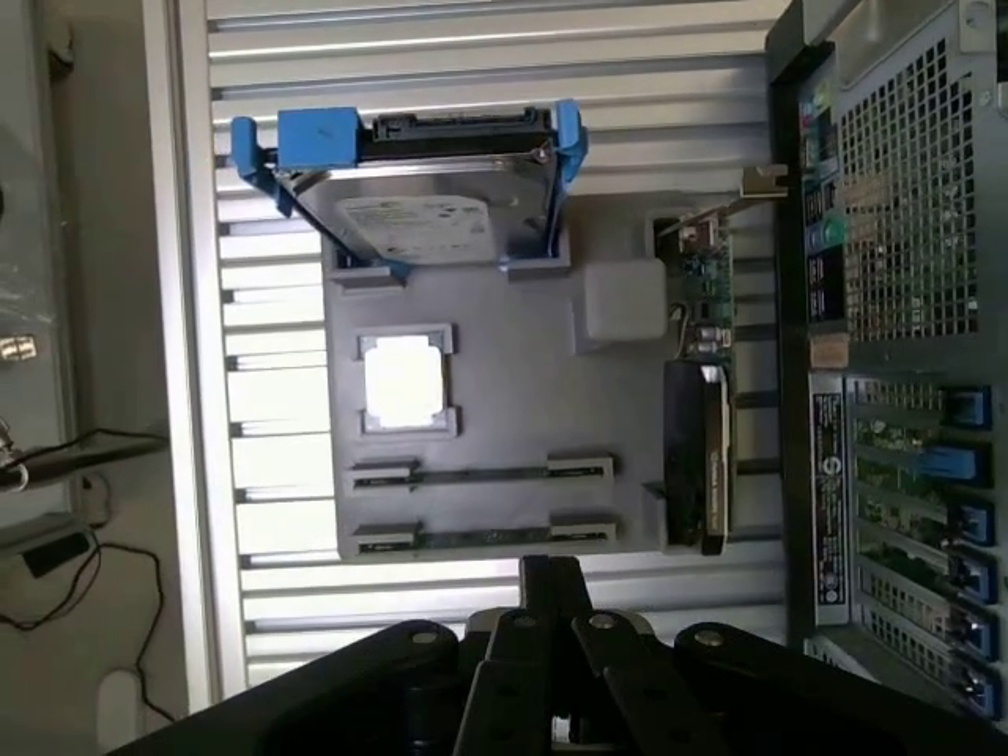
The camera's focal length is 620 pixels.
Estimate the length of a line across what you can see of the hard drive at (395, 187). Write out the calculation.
Actual size ~ 11.1 cm
Endpoints: (267, 192), (569, 182)
Apparent size = sqrt((569 - 267)**2 + (192 - 182)**2) = 302 px
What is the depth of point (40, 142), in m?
1.093
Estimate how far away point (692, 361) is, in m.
0.297
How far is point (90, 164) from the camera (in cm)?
119.6
